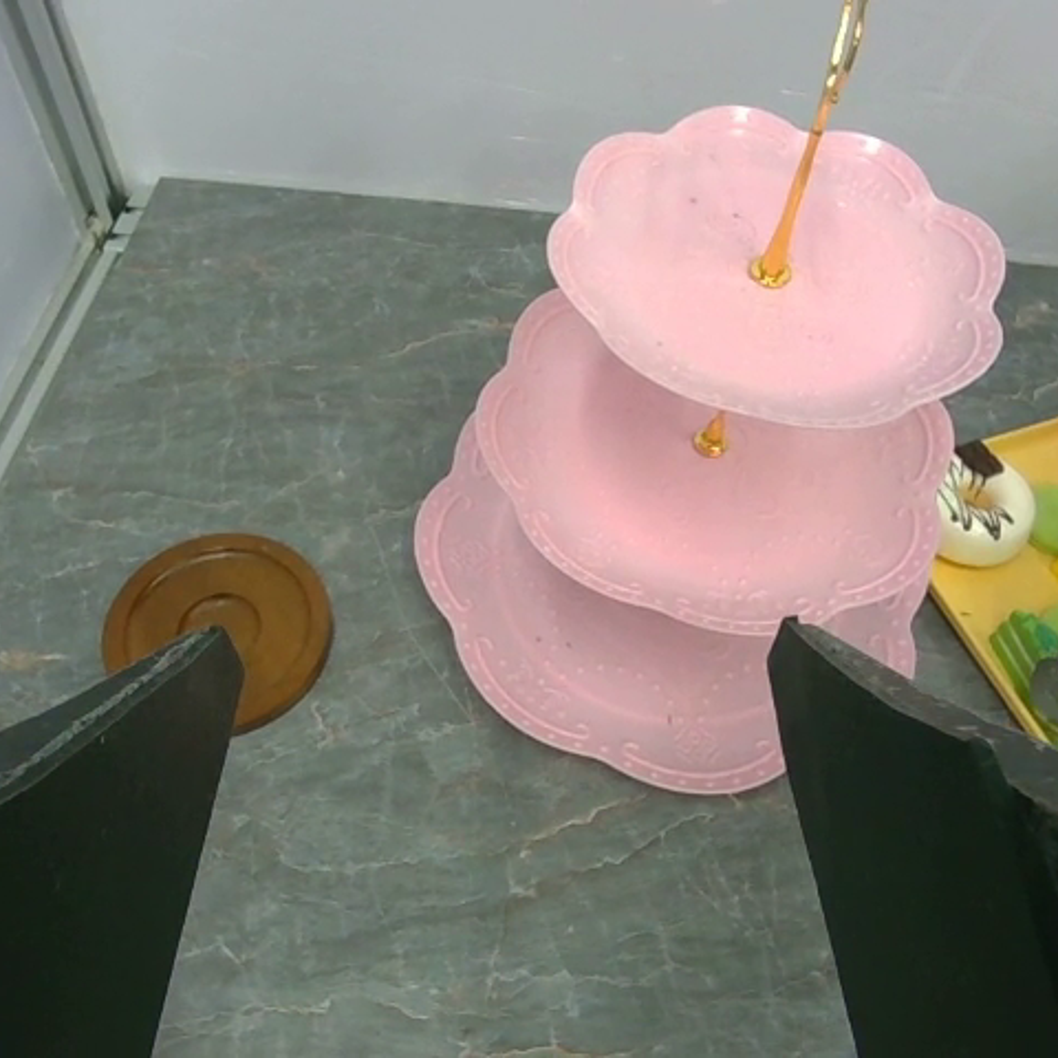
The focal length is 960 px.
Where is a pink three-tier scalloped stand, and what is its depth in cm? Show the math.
Pixel: (620, 556)
Edges: (600, 759), (844, 133)
Size in pixels = √((844 − 600)² + (759 − 133)²) = 672 px
Actual size ≈ 28.0 cm
Distance = focal length × actual size ÷ size in pixels = 960 × 28.0 ÷ 672 = 40.0 cm
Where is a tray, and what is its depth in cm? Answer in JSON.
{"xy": [977, 594], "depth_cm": 50.1}
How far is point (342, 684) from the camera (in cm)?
46.3
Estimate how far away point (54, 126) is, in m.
0.630
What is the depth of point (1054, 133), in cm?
59.2
